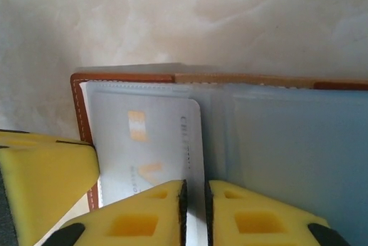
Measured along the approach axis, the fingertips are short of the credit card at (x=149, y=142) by 1.4 cm.
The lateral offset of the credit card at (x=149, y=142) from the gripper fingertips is 1.7 cm left.
